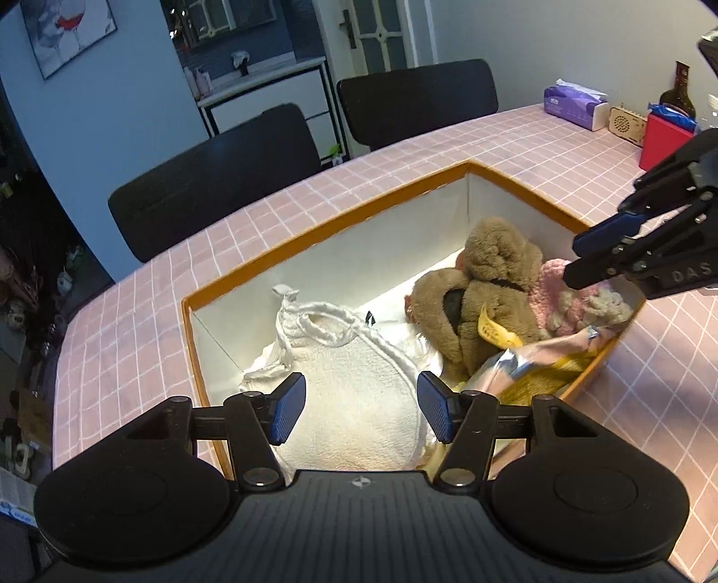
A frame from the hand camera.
What's the depth of the surface at (412, 247) in this frame?
0.322 m
What's the depth of the surface at (198, 302) in this frame?
0.235 m
What's the depth of the surface at (598, 132) in this frame?
0.558 m
What's the depth of the surface at (317, 346) in this frame?
0.239 m
